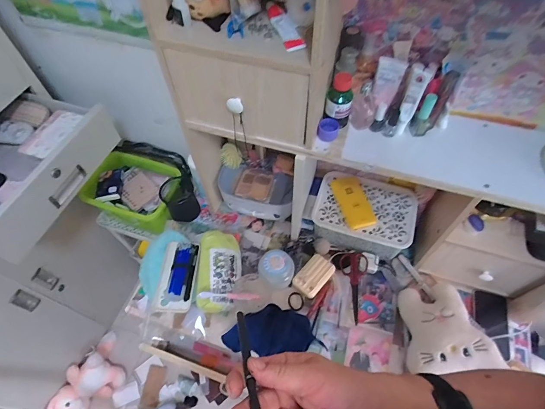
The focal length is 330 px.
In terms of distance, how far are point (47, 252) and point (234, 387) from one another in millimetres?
829

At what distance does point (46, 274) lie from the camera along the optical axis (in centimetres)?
91.7

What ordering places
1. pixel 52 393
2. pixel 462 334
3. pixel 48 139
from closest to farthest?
pixel 462 334, pixel 48 139, pixel 52 393

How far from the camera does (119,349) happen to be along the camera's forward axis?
1.209 metres

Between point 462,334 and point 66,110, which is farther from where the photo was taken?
point 66,110

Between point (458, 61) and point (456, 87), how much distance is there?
4.0 centimetres

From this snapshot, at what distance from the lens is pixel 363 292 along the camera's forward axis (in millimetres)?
747

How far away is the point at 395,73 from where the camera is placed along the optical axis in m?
0.503

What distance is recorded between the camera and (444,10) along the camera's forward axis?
46.0 cm

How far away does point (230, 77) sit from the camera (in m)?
0.504

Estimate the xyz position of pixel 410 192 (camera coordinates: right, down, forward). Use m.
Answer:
(0.302, -0.026, 0.723)

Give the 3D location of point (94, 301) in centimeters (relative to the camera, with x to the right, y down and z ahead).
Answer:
(-60.1, 32.7, 111.1)

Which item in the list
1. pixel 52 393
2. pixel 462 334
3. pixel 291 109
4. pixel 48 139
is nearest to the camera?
pixel 291 109

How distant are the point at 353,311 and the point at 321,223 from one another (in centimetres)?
20.4

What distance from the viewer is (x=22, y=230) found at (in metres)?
0.658

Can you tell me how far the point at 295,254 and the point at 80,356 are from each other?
0.877m

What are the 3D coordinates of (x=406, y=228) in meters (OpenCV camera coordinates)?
(0.292, 0.051, 0.716)

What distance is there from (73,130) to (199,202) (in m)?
0.319

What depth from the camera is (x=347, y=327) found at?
2.330 feet

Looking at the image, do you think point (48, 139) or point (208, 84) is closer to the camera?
point (208, 84)

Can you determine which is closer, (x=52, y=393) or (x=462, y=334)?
(x=462, y=334)

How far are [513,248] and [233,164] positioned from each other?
58.6cm

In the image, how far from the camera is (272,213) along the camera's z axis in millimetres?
781
